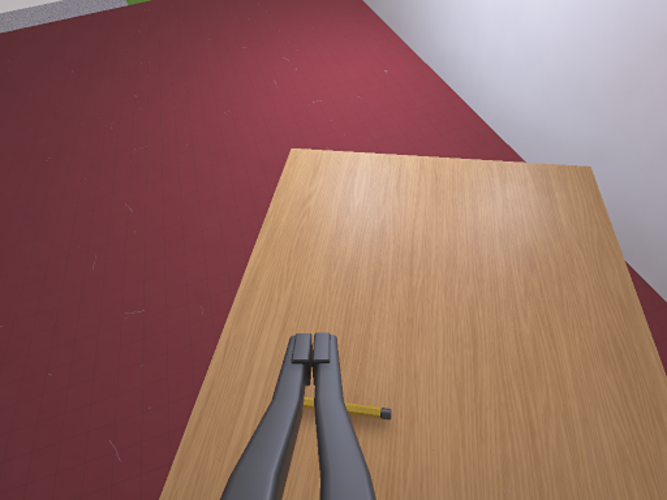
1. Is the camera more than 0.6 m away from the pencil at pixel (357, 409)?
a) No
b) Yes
a
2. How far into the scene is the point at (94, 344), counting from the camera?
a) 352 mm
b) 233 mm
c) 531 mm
a
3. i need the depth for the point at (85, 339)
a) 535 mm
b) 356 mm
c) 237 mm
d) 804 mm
b
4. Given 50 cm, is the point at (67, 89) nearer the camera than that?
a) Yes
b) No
b
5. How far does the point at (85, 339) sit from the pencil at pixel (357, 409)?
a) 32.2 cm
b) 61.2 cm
a
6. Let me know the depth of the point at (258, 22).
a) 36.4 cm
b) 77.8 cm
b
